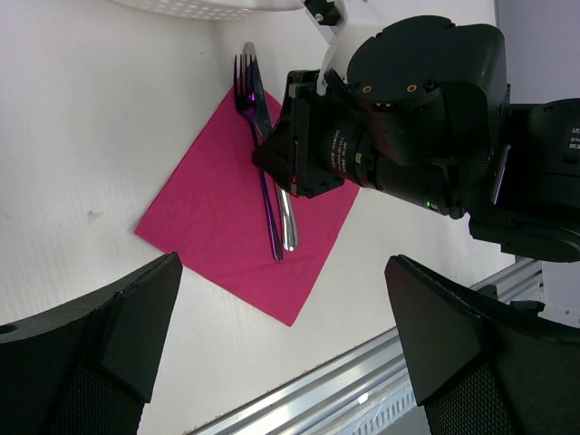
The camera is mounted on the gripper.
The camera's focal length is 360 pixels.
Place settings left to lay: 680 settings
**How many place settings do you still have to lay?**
680 settings

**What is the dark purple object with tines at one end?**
It is a fork.

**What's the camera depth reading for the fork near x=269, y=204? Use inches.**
approx. 15.0 inches

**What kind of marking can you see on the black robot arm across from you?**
Small pale printed lettering

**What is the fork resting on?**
The fork is resting on the red napkin.

